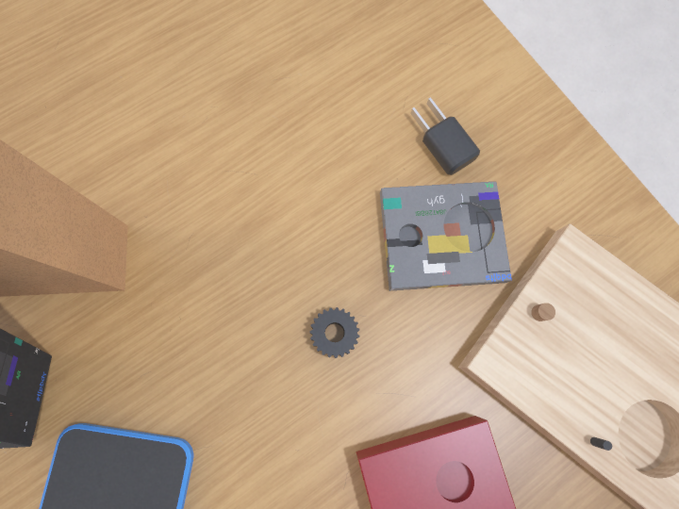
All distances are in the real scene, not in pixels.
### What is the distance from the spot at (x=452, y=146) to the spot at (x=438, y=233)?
5.4 centimetres

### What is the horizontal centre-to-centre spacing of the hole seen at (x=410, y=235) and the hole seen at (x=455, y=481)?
13.3 centimetres

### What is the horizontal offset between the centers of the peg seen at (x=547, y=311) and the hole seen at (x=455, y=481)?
10.1 centimetres

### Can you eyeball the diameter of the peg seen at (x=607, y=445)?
0.5 centimetres

